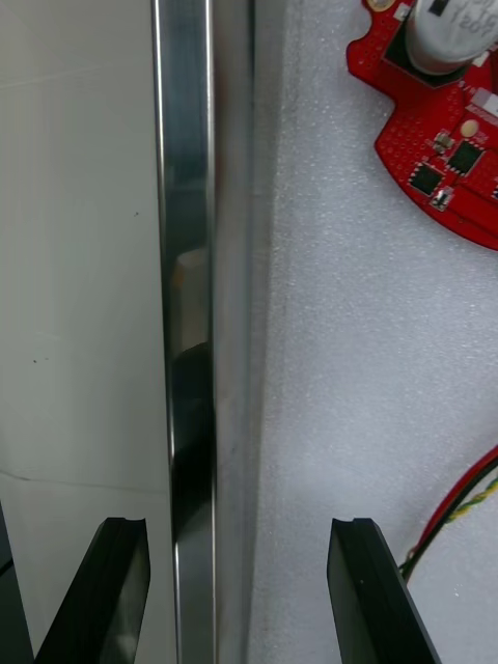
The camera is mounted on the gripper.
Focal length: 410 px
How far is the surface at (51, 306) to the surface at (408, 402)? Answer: 11.0 centimetres
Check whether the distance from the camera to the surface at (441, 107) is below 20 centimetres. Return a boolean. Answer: true
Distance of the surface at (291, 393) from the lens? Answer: 11.7 centimetres
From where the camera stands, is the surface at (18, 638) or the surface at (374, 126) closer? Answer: the surface at (374, 126)
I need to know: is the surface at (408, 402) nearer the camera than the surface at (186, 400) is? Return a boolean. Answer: false
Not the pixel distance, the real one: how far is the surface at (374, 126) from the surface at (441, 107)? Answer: 1.5 centimetres
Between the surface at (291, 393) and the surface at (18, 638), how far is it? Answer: 17.0 centimetres
